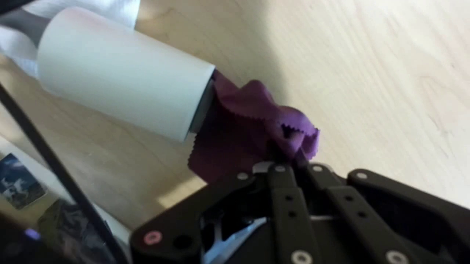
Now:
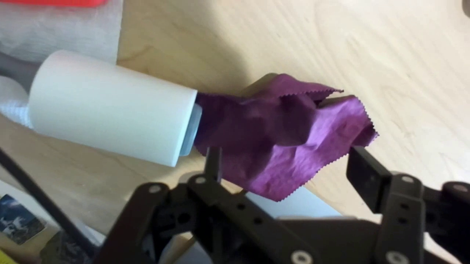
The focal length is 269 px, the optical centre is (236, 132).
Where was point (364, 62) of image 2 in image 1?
[403, 45]
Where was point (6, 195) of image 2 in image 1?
[10, 154]
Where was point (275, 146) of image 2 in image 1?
moved
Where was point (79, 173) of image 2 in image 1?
[86, 141]
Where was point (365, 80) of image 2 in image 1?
[403, 66]
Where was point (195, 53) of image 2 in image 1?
[220, 20]
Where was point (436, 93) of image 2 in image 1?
out of view
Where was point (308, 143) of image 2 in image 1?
moved
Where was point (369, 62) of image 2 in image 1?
[409, 45]
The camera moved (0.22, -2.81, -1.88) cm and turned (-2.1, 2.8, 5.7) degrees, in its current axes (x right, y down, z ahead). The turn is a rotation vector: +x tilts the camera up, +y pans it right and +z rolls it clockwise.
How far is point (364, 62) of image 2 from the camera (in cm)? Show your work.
Same point in image 1: (403, 45)
Lens distortion: small
With the camera's turn undone = (403, 45) rotated by (2.1, -2.8, -5.7) degrees = (378, 21)
Shift in y = 21 - 62 = -41 px
Pixels from centre = 21 - 132 = -111 px
Depth = (focal length · move down - pixels from centre · move ahead) / shift = (269 · (-2.81) - (-111) · (-1.88)) / (-41) = (-755.89 - 208.68) / (-41) = -964.57 / (-41) = 23.5 cm
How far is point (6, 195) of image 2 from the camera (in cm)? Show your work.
Same point in image 1: (10, 154)
Lens distortion: small
With the camera's turn undone = (10, 154) rotated by (2.1, -2.8, -5.7) degrees = (-9, 169)
Shift in y = 169 - 195 = -26 px
Pixels from centre = 169 - 132 = 37 px
Depth = (focal length · move down - pixels from centre · move ahead) / shift = (269 · (-2.81) - 37 · (-1.88)) / (-26) = (-755.89 - (-69.56)) / (-26) = -686.33 / (-26) = 26.4 cm
